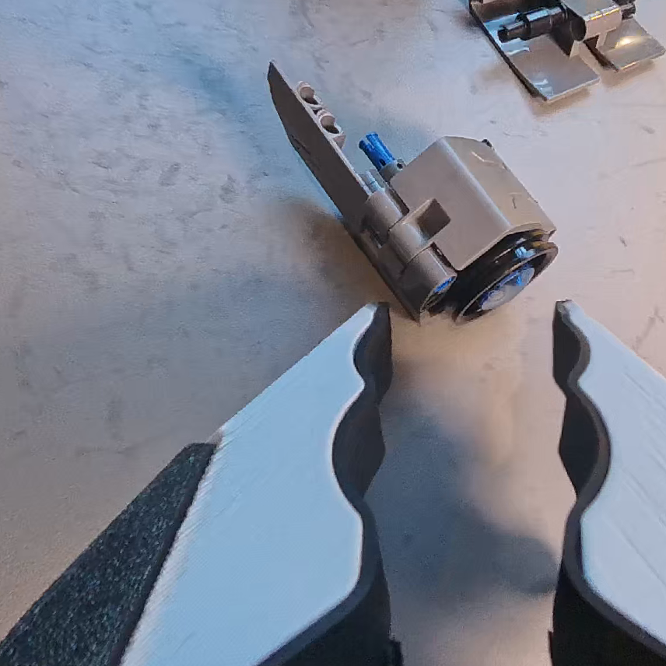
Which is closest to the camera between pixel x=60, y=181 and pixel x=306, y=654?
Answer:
Pixel x=306, y=654
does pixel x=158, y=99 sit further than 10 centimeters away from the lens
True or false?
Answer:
True
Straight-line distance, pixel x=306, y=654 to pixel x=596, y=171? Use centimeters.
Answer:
Around 16.7 centimeters
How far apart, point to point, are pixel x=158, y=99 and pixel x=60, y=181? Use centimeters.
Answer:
Around 3.2 centimeters
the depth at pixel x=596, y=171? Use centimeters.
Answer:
Around 18.3 centimeters
